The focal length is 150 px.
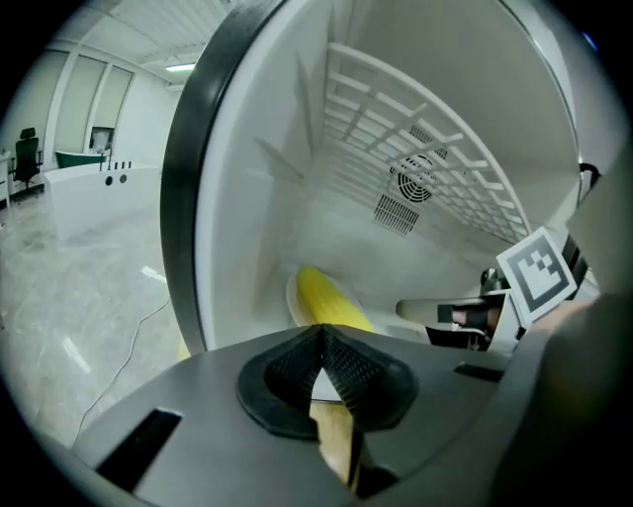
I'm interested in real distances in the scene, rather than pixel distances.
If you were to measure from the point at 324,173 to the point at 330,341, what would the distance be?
222 mm

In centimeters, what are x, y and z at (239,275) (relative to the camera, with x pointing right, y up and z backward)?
(-5.3, -1.5, -9.3)

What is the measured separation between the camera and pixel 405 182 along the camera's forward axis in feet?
0.694

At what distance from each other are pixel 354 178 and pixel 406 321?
315 millimetres

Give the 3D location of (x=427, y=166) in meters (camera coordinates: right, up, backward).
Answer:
(0.125, 0.098, -0.134)

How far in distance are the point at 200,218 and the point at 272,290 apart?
192mm

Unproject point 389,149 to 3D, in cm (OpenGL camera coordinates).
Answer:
(8.5, 12.4, -14.7)

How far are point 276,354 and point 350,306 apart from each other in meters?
0.128

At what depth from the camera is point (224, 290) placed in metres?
0.076

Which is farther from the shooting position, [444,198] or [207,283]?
[444,198]

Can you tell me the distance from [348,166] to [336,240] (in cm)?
12.5

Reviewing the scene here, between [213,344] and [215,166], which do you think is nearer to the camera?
[215,166]

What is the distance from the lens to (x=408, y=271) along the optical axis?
29.7cm

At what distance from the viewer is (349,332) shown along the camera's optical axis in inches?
3.52

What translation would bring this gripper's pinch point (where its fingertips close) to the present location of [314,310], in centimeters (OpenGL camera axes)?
(-1.3, -1.7, -6.6)

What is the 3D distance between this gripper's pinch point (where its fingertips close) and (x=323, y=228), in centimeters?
17.5

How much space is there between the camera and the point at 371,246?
273 millimetres

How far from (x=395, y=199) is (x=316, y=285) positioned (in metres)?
0.197

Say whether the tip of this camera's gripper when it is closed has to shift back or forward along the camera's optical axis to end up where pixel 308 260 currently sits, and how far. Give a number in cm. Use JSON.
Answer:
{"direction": "forward", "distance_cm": 17.2}

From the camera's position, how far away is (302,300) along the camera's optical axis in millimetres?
195

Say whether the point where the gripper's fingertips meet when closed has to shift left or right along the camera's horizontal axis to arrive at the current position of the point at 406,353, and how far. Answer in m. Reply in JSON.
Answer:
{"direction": "right", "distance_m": 0.034}

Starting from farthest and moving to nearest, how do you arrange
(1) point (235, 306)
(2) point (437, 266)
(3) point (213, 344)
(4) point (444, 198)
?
(2) point (437, 266) > (4) point (444, 198) > (1) point (235, 306) > (3) point (213, 344)

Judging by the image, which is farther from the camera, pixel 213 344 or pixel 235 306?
pixel 235 306

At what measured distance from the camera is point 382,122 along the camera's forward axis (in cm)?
9.7

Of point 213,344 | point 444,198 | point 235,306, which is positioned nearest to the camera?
point 213,344

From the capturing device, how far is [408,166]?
6.54 inches

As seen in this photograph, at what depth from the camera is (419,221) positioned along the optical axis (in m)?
0.251
